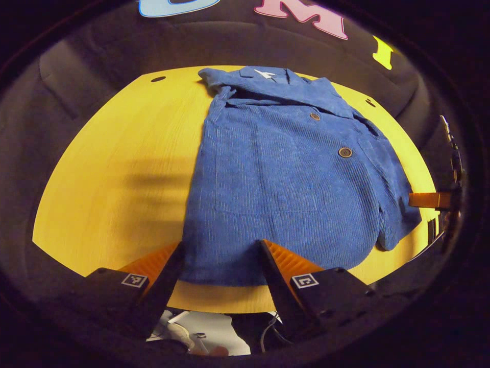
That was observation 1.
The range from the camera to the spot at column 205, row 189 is 176 millimetres.
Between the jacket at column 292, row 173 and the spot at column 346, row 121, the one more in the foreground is the jacket at column 292, row 173.
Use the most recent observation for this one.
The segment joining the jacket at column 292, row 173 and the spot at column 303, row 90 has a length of 280 millimetres.
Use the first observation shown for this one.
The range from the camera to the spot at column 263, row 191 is 180 millimetres.
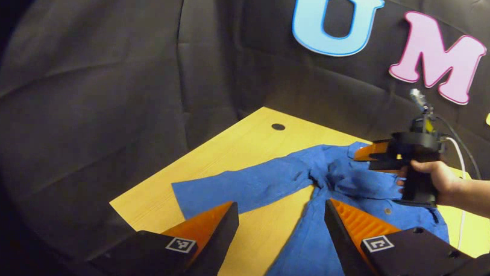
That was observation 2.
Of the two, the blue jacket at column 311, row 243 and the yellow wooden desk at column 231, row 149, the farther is the yellow wooden desk.
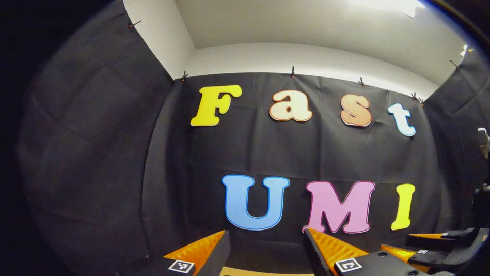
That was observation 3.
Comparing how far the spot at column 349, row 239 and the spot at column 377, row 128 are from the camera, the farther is the spot at column 377, row 128.
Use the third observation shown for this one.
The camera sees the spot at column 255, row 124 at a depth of 894 millimetres.
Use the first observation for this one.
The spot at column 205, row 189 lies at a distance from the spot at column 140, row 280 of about 129 millimetres.
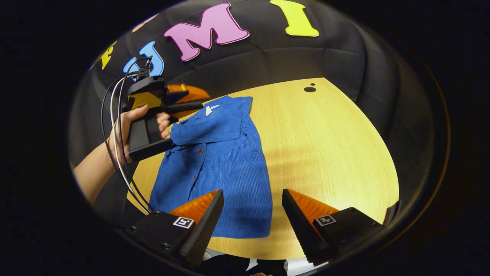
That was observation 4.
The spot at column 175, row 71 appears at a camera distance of 474 millimetres.
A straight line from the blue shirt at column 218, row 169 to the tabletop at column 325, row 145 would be 279 millimetres long.
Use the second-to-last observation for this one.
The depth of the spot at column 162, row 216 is 719 millimetres.
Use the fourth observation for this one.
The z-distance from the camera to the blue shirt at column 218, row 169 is 302 millimetres.
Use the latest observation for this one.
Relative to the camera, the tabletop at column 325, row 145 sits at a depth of 251 millimetres.
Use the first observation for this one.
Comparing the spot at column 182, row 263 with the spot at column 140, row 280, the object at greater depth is the spot at column 182, row 263.
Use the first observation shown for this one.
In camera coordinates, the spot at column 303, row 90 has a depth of 314 millimetres.
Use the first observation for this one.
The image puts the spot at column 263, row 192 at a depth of 180 millimetres.
